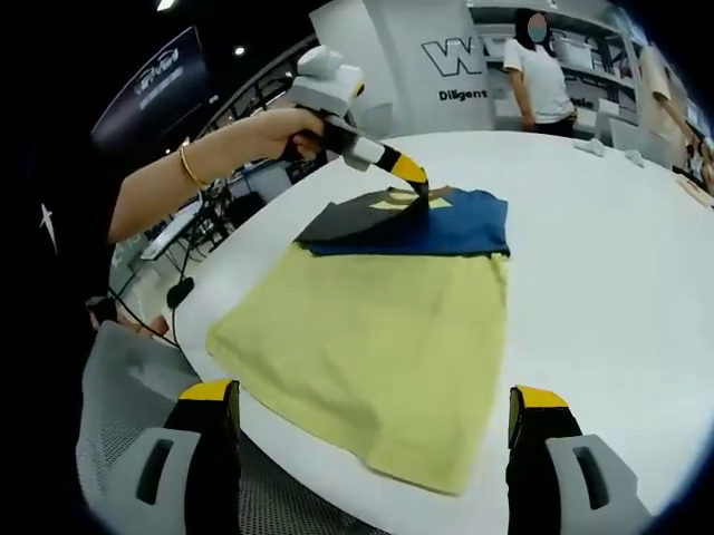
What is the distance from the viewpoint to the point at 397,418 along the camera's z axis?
0.15 meters

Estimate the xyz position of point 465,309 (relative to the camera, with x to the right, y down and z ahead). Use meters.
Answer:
(0.091, 0.029, 0.210)

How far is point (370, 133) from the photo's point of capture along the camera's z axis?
210.4 cm

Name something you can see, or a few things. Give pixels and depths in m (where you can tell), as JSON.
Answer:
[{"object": "white table", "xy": [625, 279]}, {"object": "garment", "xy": [379, 323], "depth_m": 0.228}]

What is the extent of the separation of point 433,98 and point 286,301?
2700mm

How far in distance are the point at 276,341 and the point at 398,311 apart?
14.2cm

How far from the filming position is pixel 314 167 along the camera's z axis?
222.2cm

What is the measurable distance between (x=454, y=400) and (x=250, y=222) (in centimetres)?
71.4

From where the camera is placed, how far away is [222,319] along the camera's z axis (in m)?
0.31

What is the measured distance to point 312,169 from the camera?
2214 mm

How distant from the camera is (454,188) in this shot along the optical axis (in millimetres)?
393

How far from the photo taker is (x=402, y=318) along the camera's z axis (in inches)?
8.85

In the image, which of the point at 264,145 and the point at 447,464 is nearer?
the point at 447,464

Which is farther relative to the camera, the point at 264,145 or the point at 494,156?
the point at 494,156

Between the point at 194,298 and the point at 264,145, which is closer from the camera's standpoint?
the point at 264,145

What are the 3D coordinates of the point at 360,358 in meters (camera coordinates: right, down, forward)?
(-0.008, 0.072, 0.204)

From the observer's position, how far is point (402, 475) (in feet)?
0.39

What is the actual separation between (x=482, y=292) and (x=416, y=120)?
8.885 ft
